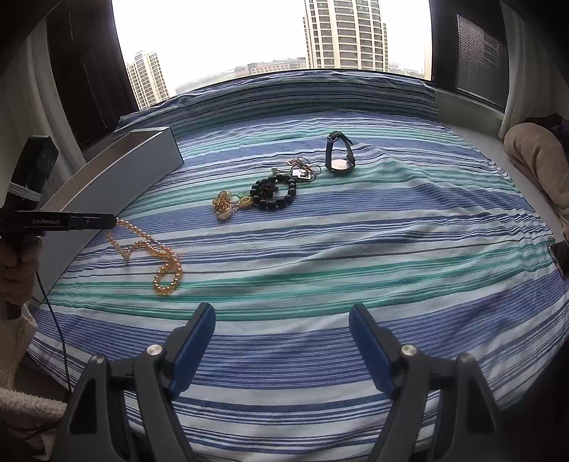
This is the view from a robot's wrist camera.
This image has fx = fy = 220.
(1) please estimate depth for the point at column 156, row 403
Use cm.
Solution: 4.6 centimeters.
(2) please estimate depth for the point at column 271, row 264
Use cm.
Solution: 24.0 centimeters.
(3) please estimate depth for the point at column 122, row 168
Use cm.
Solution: 33.6 centimeters.
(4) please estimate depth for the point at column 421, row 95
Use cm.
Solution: 49.8 centimeters.
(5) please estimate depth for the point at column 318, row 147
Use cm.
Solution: 41.2 centimeters.
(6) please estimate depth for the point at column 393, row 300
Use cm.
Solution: 19.1 centimeters.
